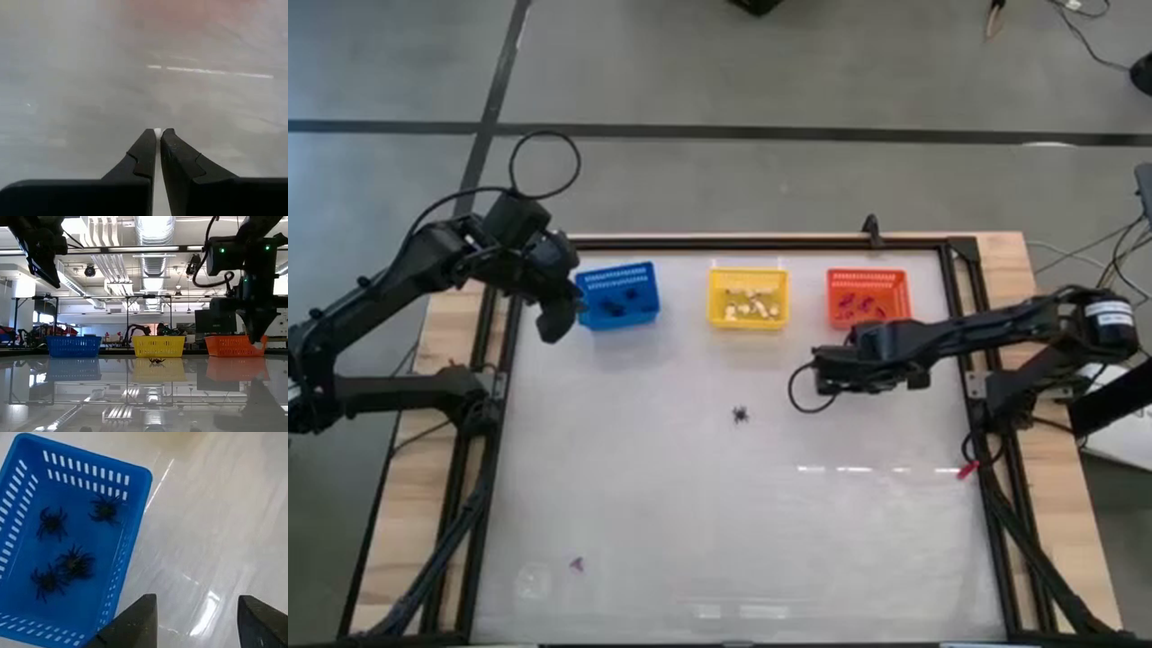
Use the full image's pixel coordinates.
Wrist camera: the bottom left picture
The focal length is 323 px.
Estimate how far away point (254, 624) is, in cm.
8.9
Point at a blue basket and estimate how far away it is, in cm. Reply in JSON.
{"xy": [48, 540], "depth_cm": 29.2}
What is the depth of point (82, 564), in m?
0.292
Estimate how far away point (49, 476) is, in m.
0.294
